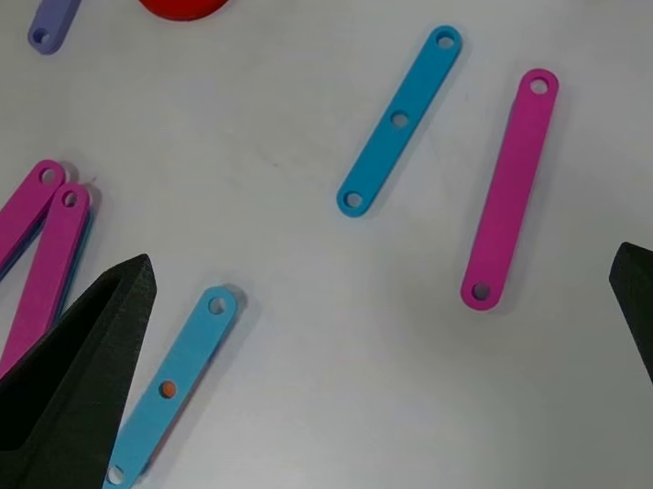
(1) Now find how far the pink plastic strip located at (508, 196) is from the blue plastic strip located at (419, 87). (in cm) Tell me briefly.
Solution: roughly 7.7 centimeters
